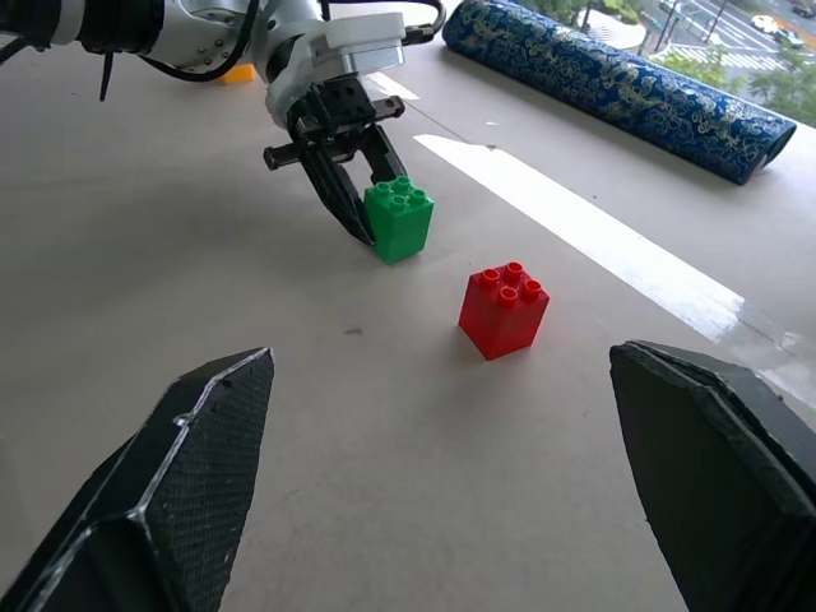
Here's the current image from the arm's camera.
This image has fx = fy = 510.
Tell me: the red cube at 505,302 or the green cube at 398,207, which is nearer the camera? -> The red cube
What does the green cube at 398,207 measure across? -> Approx. 3.7 centimeters
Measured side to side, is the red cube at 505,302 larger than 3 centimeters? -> Yes
